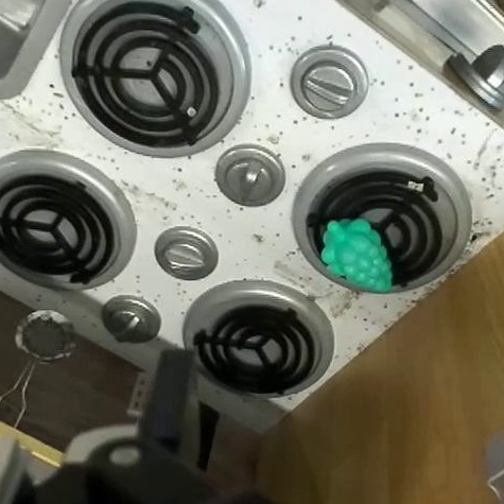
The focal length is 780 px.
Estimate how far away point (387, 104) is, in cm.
54.3
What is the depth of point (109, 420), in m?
0.692
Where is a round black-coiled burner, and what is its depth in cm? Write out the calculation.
Pixel: (145, 76)
Edge pixels: (120, 5), (170, 146)
Span in the image = sqrt((170 - 120)^2 + (146 - 5)^2) = 150 px
Real span: about 10.4 cm
Distance from the camera = focal length * real span / span in the image = 780 * 10.4 / 150 = 54.1 cm
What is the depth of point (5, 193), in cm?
63.0
